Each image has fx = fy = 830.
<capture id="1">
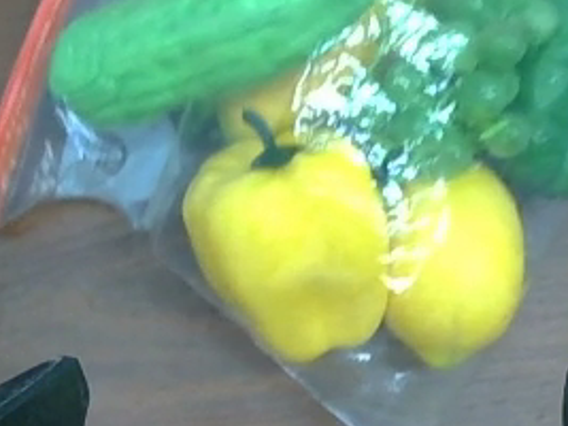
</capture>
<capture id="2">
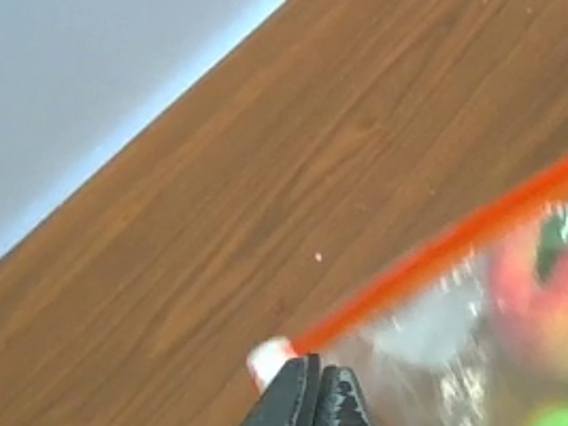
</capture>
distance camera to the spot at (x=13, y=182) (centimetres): 61.9
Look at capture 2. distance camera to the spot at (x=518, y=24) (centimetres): 63.8
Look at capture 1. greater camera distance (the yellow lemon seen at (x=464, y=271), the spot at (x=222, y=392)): spot at (x=222, y=392)
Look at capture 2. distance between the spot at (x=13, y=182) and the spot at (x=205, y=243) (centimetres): 15.3
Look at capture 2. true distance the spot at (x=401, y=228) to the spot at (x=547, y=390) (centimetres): 29.3
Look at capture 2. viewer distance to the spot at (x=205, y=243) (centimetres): 57.6
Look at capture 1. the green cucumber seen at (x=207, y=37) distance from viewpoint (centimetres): 29.7
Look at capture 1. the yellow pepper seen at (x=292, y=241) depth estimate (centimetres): 28.8
